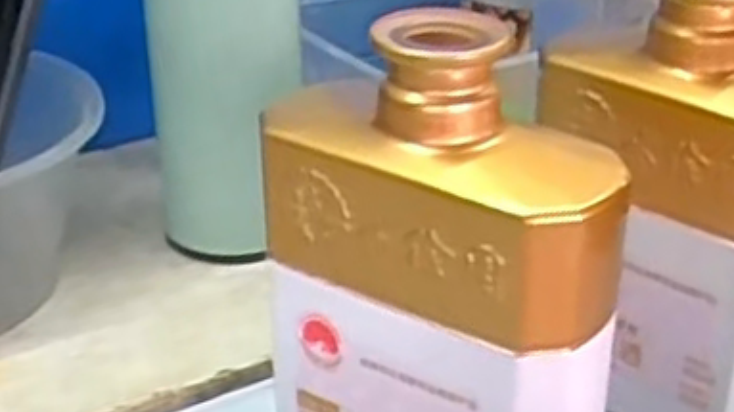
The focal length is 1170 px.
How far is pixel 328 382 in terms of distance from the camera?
1.214 ft

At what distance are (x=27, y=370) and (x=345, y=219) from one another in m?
0.173

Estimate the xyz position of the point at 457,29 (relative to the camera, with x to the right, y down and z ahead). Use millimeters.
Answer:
(25, -49, 329)

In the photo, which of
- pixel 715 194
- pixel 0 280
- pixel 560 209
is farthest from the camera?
pixel 0 280

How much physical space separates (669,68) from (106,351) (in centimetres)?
23.5

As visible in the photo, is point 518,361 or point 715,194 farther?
point 715,194

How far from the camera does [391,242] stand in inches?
12.95

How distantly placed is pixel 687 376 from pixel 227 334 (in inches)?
7.00

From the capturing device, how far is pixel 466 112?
12.86 inches

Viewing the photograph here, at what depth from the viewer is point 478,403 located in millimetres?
333

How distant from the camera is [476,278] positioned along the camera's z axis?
315mm

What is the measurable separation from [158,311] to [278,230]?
142mm

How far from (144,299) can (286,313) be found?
0.452 ft

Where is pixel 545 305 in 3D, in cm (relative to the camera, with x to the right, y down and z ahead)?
(4.8, 2.7, 31.2)

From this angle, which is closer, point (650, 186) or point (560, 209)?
point (560, 209)

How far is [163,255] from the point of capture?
0.528 metres

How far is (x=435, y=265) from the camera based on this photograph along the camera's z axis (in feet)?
1.055

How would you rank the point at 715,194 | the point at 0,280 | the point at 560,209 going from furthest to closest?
the point at 0,280
the point at 715,194
the point at 560,209

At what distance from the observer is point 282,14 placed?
0.493 meters

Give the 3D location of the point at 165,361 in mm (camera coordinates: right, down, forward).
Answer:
(-76, 59, 450)

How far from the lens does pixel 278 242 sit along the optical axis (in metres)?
0.361

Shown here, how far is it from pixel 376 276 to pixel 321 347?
4.1 centimetres

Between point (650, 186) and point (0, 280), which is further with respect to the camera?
point (0, 280)
